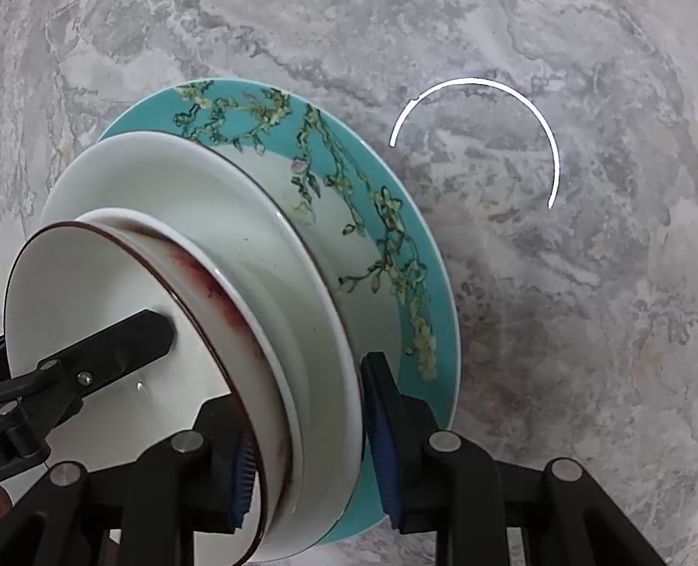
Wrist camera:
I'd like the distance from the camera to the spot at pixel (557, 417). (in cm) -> 15.7
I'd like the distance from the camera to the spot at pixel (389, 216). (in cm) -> 12.8
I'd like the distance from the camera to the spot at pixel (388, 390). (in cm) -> 10.1
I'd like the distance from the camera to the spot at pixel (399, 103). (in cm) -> 15.7
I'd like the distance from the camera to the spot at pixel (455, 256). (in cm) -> 16.1
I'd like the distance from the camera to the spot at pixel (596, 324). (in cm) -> 14.6
